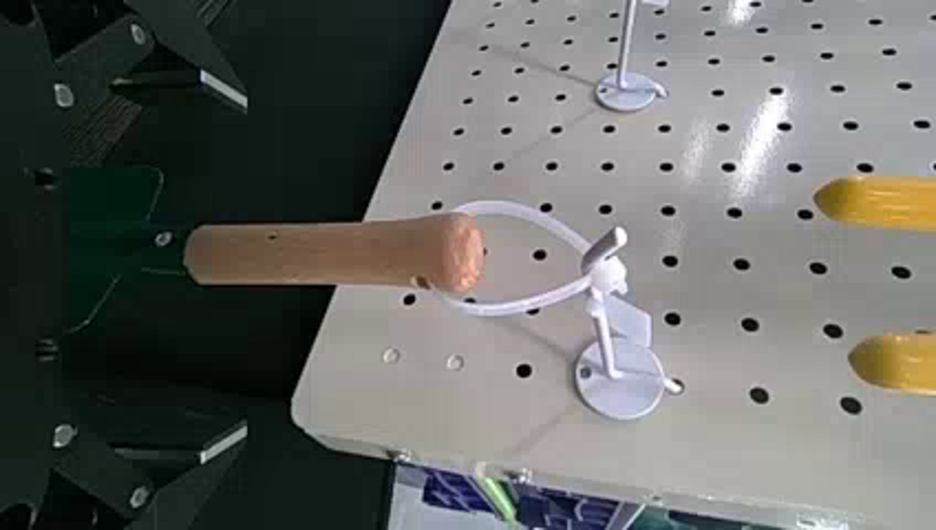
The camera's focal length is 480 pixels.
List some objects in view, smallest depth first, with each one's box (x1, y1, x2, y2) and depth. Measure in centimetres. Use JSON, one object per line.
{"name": "yellow handle", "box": [850, 333, 936, 395], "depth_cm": 8.9}
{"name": "yellow handle", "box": [815, 177, 936, 232], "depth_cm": 10.6}
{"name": "white pegboard hook", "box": [596, 0, 669, 113], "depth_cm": 27.4}

